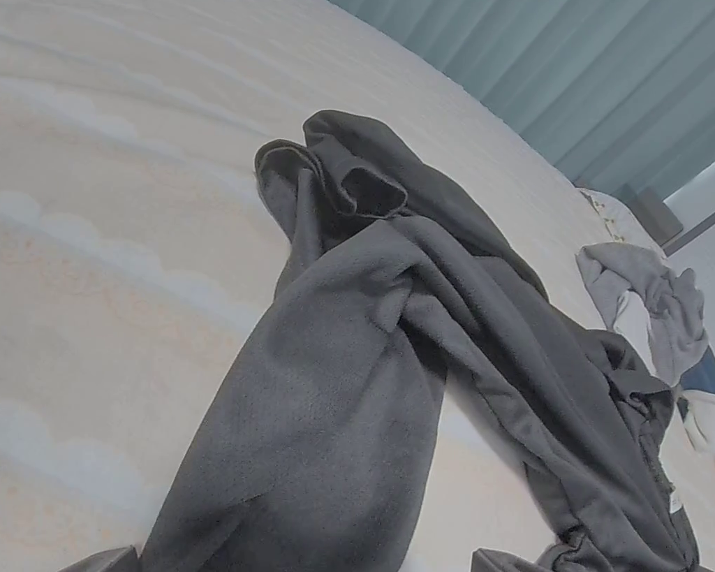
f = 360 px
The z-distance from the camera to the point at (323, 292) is 14.1 cm.
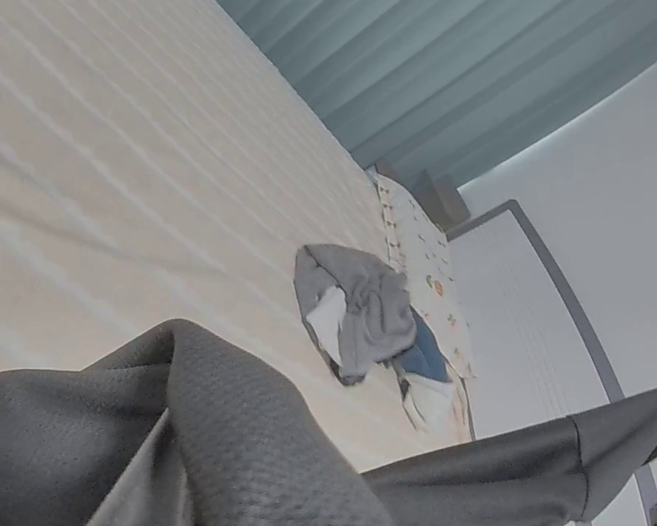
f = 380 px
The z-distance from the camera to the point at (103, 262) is 33.2 cm.
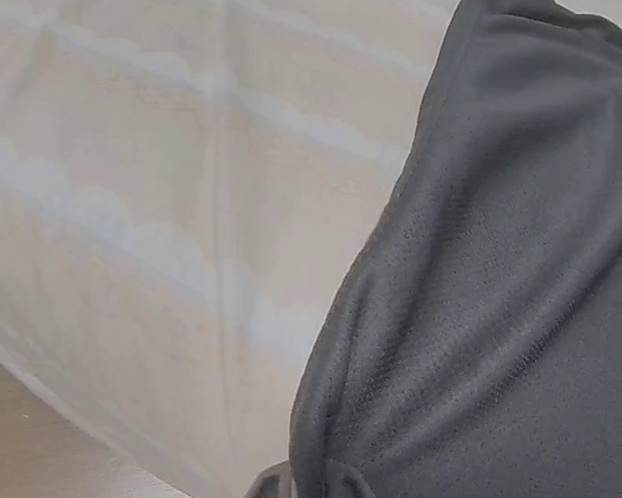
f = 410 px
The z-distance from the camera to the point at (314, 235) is 12.8 cm.
